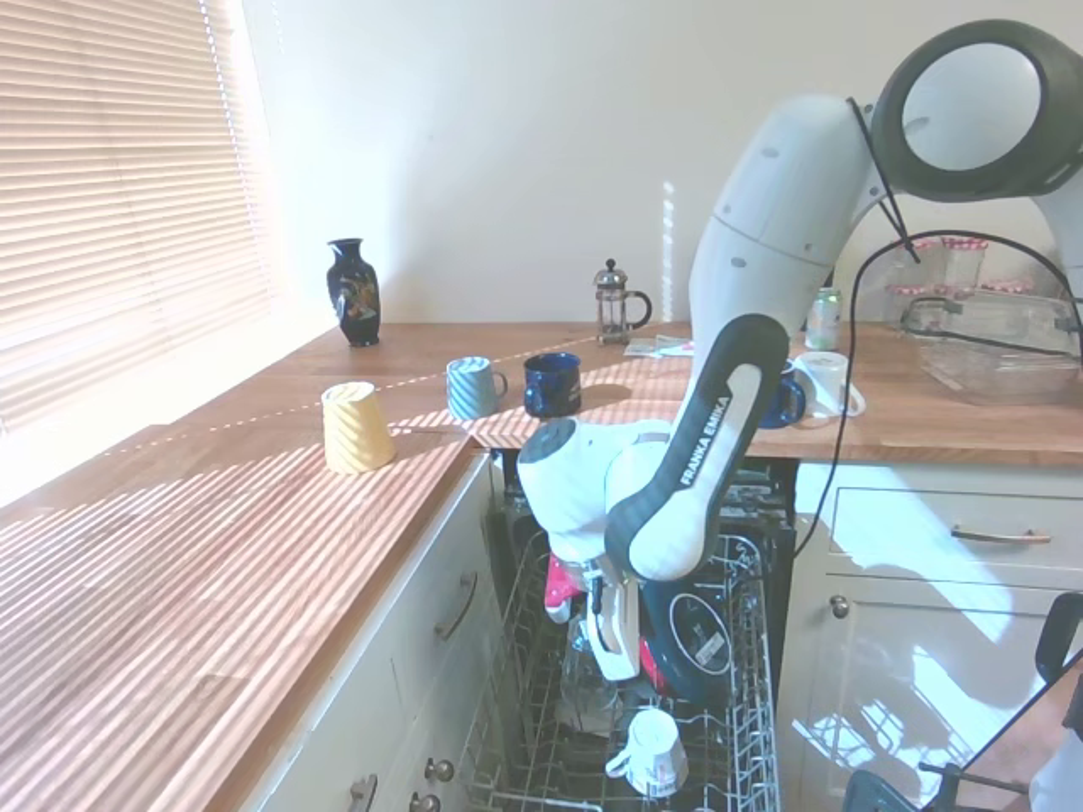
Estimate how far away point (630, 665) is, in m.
0.682
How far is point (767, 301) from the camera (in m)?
0.526
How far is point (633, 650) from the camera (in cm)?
70.0
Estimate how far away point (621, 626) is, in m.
0.680
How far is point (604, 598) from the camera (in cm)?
70.2
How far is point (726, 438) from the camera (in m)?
0.543
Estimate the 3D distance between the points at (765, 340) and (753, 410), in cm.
5.6
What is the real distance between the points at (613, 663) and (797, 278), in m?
0.416
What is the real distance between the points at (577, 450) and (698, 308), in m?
0.182
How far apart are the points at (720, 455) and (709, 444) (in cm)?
1.4
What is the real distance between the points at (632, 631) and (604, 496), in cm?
15.8
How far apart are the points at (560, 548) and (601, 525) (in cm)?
5.3
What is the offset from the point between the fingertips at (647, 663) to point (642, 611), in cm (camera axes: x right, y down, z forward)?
-0.4, -6.0, 1.3
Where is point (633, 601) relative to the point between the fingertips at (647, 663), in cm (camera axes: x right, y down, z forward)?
-2.5, -9.4, -6.0
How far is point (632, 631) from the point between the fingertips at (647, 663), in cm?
13.4
